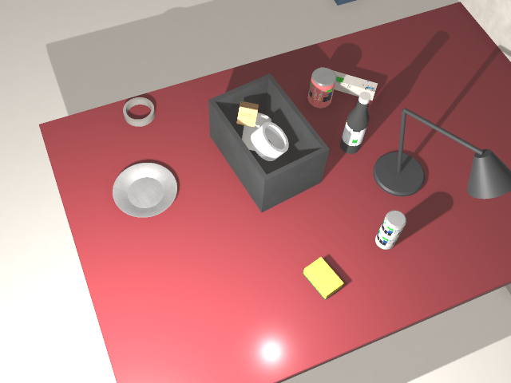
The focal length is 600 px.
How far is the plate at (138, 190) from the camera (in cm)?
165.9
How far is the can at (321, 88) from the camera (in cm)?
183.0
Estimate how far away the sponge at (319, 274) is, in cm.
153.3
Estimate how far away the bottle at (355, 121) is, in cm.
165.0
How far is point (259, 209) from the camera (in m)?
1.66
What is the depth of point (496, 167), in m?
1.39
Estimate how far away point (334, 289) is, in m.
1.52
